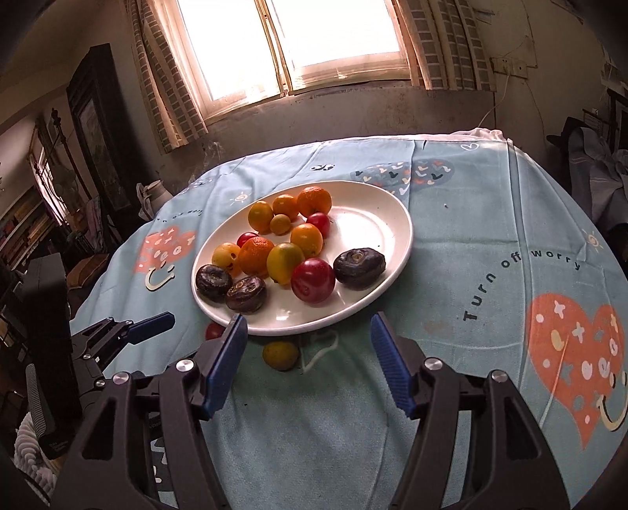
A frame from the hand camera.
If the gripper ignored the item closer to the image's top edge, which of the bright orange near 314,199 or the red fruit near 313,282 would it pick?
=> the red fruit
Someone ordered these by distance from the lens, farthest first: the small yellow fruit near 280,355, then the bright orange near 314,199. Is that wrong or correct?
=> wrong
